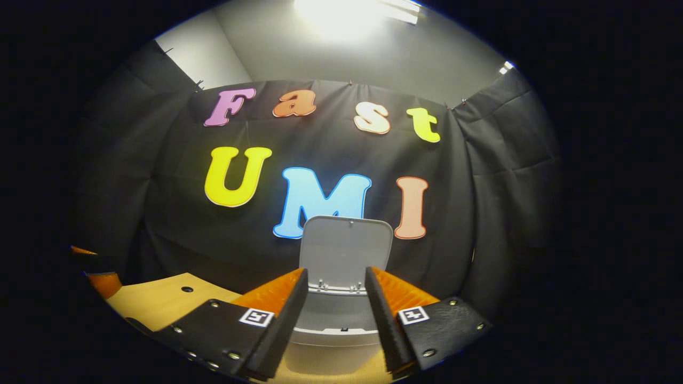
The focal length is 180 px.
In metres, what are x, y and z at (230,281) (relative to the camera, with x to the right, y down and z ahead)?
(-0.451, 0.406, 0.516)

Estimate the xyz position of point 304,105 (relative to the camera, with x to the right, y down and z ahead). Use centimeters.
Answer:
(-16.7, -50.3, 72.0)

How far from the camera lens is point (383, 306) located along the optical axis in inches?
3.10

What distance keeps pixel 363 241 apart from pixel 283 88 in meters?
0.946

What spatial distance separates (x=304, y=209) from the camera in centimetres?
60.1

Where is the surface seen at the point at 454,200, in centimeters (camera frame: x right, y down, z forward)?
(55.5, 2.8, 67.7)

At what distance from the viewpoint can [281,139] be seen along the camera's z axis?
0.666 metres

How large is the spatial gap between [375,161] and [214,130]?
0.770 m

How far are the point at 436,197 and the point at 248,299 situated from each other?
0.799 metres

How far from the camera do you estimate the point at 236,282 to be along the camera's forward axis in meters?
0.521

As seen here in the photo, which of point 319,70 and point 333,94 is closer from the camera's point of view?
point 333,94

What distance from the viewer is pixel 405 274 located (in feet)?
1.994

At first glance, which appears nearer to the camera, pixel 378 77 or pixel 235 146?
pixel 235 146

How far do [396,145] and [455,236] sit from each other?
561mm

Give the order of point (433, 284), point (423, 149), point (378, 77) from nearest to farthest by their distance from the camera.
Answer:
point (433, 284) → point (423, 149) → point (378, 77)

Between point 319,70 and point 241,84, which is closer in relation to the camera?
point 241,84

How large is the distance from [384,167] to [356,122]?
0.279 m

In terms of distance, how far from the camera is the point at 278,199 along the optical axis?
60.6 centimetres

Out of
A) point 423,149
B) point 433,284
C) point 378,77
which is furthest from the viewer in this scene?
point 378,77

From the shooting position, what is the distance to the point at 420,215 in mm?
663

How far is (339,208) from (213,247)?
559mm

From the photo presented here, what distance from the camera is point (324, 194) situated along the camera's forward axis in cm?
62.6

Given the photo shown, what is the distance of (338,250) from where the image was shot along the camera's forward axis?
0.334 metres
